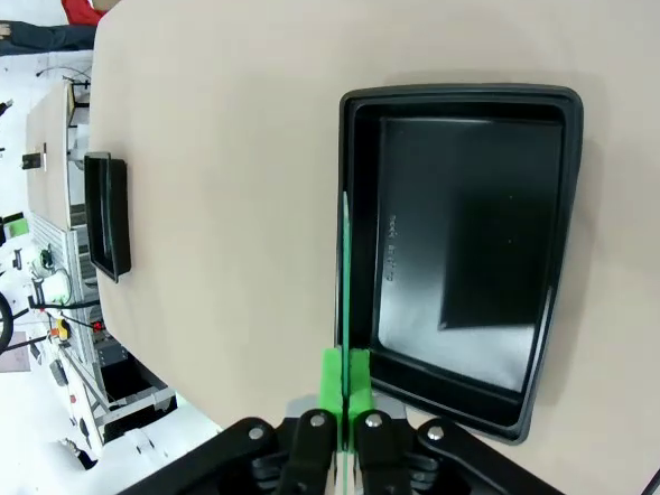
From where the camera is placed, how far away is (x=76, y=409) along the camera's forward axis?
5.548 ft

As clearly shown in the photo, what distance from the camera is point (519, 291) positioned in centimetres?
21.1

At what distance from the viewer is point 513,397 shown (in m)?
0.217

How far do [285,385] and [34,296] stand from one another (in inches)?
60.67

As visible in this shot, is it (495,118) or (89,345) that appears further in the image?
(89,345)

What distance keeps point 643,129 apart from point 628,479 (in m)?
0.213

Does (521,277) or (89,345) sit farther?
(89,345)

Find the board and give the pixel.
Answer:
[346,277]

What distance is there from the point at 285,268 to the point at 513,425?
8.49 inches

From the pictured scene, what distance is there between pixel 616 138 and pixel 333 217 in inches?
7.81

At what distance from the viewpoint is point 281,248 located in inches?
13.13

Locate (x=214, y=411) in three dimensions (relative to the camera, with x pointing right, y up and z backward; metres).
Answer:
(-0.147, -0.206, -0.463)

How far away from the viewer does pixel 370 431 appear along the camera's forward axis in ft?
0.311

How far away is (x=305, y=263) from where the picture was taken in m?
0.319

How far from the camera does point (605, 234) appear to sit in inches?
6.99

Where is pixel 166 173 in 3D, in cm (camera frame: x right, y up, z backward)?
(-19.3, 8.9, -44.2)

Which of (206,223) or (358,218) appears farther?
(206,223)

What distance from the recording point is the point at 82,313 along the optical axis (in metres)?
1.481
